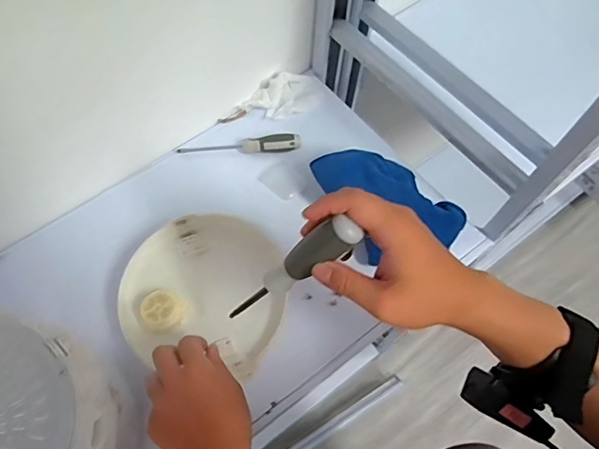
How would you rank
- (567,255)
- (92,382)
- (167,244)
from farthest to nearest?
1. (567,255)
2. (167,244)
3. (92,382)

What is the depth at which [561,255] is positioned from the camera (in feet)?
5.673

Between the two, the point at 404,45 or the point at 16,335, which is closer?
the point at 16,335

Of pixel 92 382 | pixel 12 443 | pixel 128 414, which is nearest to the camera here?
pixel 12 443

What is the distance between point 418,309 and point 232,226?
319mm

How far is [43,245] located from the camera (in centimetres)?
65.3

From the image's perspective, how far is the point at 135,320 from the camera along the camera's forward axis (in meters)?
0.569

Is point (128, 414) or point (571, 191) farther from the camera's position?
point (571, 191)

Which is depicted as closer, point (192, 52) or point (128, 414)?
point (128, 414)

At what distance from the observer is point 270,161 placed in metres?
0.718

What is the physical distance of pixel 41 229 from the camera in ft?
2.234

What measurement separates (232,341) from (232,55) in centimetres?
44.0

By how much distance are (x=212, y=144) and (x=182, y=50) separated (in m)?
0.151

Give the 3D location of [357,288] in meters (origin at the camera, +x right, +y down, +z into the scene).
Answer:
(0.043, 0.048, 0.361)

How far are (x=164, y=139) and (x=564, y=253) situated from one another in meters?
1.511

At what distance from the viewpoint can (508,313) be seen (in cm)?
36.8

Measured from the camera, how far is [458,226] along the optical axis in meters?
0.636

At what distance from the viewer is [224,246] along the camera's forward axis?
24.05 inches

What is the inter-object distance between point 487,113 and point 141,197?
506mm

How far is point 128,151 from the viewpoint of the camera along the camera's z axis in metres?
0.752

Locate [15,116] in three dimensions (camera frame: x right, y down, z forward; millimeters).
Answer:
(-405, -154, 649)

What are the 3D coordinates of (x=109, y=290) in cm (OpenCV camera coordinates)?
(-25.9, 9.0, 62.9)

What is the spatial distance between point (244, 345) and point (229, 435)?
0.464 feet
